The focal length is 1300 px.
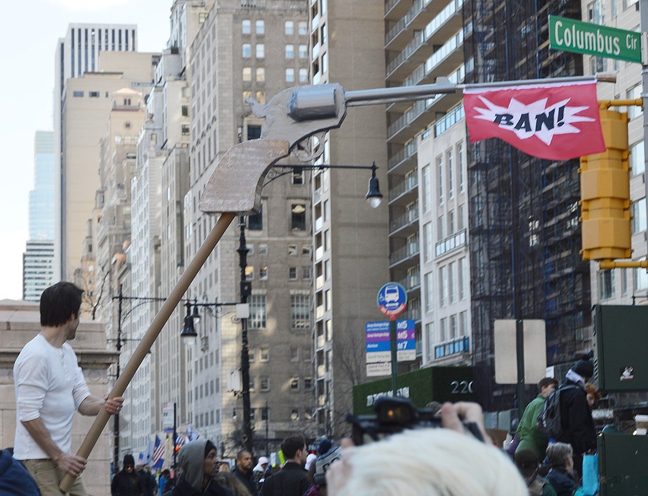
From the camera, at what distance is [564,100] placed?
42.3 feet

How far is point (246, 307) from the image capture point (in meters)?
32.5

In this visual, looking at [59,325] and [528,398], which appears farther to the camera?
[528,398]

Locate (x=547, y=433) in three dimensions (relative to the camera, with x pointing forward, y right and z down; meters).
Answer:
(11.34, 1.94, 1.62)

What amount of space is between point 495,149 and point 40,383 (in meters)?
53.0

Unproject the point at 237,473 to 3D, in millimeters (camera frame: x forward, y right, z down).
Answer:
(15203, -1004, 2631)

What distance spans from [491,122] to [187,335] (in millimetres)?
24436

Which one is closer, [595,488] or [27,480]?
[27,480]

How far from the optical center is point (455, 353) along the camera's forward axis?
70812mm

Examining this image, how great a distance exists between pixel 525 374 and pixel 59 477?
8207 mm

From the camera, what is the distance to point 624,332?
11.3m

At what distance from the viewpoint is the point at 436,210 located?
77562 millimetres

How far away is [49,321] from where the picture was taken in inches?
271

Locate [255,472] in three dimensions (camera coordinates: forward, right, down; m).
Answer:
(26.30, -1.38, 4.53)

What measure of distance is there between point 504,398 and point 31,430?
51281mm

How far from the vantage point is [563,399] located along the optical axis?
36.7 feet

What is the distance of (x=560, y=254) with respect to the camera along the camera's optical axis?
55.5m

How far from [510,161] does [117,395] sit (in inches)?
2021

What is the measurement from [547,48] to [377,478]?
2287 inches

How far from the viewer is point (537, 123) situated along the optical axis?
12.9 m

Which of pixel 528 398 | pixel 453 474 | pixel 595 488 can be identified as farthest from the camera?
pixel 528 398

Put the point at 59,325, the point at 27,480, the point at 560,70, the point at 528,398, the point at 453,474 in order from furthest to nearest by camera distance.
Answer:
the point at 560,70 > the point at 528,398 > the point at 59,325 > the point at 27,480 > the point at 453,474

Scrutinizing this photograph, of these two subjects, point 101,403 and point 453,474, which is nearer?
point 453,474
